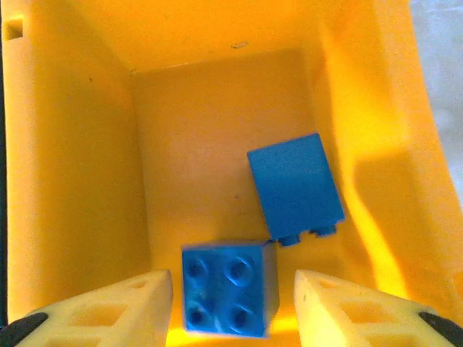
1. Is a left pan the correct fix for the yellow bin at [73, 159] being off-centre? Answer in JSON.
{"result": "yes"}
2. If I push the yellow bin at [73, 159] from its left side, will it move away from the centre or toward the centre of the photo? Answer in JSON.
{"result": "toward the centre"}
